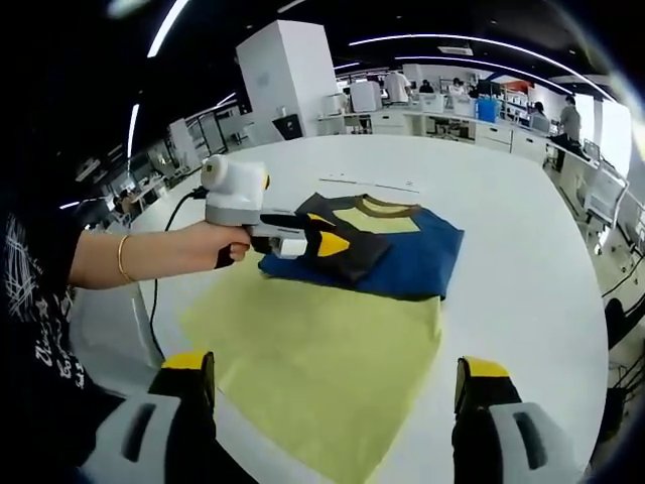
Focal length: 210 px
Question: Which has the lower depth value, the spot at [444, 379] or the spot at [298, 311]?
a) the spot at [444, 379]
b) the spot at [298, 311]
Answer: a

Question: Check whether the folded garment @ [378, 247] lies at a greater depth than the yellow-green template @ [323, 353].
a) Yes
b) No
Answer: a

Question: I need to know if the large white worktop @ [514, 232] is closer than 50 cm to the camera.
a) Yes
b) No
Answer: a

Question: depth from camera for the spot at [335, 203]
a) 28.3 cm
b) 17.5 cm
c) 46.0 cm
Answer: c

Question: Can you see whether the spot at [243, 291] or the spot at [440, 363] is farther from the camera?
a) the spot at [440, 363]
b) the spot at [243, 291]
Answer: b

Question: Give me the range from the camera to the spot at [248, 179].
a) 12.3 cm
b) 19.1 cm
Answer: b

Question: Depth of the spot at [466, 139] from the viewer?
a) 90.0 cm
b) 167.4 cm
c) 311.3 cm
Answer: c

Question: Any idea how far the folded garment @ [378, 247] is from the yellow-green template @ [323, 353]?
a) 36.6 cm
b) 18.2 cm
Answer: b

